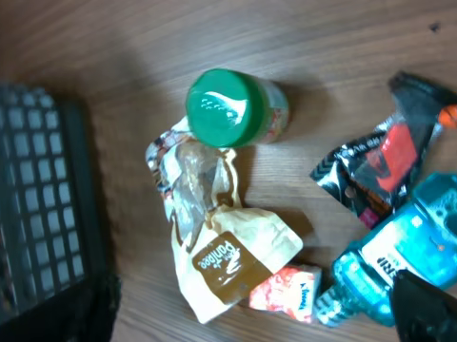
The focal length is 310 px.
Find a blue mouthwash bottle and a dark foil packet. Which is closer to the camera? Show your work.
Blue mouthwash bottle: pixel (447, 237), depth: about 22.7 cm
Dark foil packet: pixel (367, 172), depth: about 26.8 cm
Comparison: 22.7 < 26.8
Answer: blue mouthwash bottle
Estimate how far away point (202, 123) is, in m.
0.266
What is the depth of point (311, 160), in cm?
31.0
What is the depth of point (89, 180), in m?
0.482
